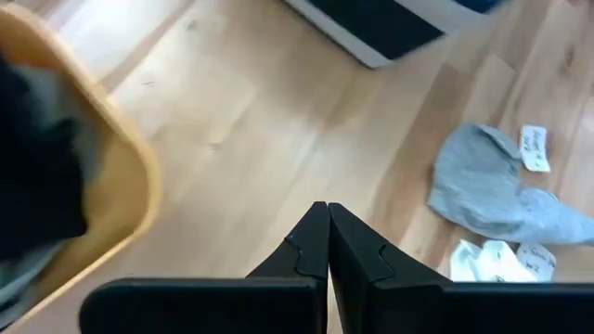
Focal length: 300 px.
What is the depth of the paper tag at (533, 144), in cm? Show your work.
Actual size ≈ 5.0 cm
Endpoints: (532, 126), (536, 171)
Apparent size = √((536 - 532)² + (171 - 126)²) = 45 px
Depth = focal length × actual size / apparent size = 300 × 5.0 / 45 = 33.3 cm
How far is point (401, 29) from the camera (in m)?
0.212
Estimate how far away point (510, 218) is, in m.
0.261
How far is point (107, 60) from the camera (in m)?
0.232
